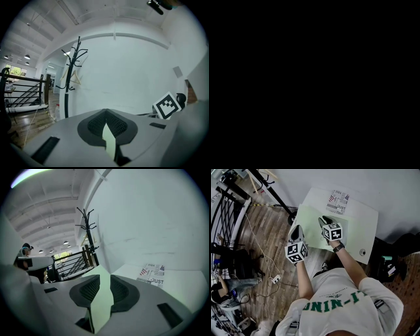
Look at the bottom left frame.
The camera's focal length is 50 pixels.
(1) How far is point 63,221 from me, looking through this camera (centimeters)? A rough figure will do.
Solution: 314
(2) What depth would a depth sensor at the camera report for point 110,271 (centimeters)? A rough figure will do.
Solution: 95
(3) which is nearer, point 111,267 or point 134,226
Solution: point 134,226
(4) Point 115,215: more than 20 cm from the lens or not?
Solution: Yes
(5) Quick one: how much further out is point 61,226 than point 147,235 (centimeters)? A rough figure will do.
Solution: 324
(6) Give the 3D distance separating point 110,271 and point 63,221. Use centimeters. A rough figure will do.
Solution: 517
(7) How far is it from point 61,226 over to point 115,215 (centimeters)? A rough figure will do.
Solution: 558
